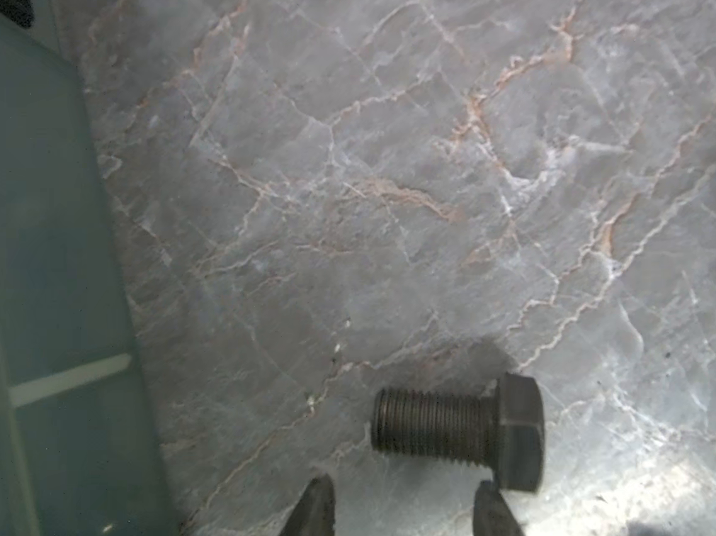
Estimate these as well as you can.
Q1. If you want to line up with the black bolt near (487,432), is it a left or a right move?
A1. Right.

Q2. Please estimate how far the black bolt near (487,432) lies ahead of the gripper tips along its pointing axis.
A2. 1cm.

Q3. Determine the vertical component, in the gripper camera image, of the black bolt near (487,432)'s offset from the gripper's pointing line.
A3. Up: 1cm.

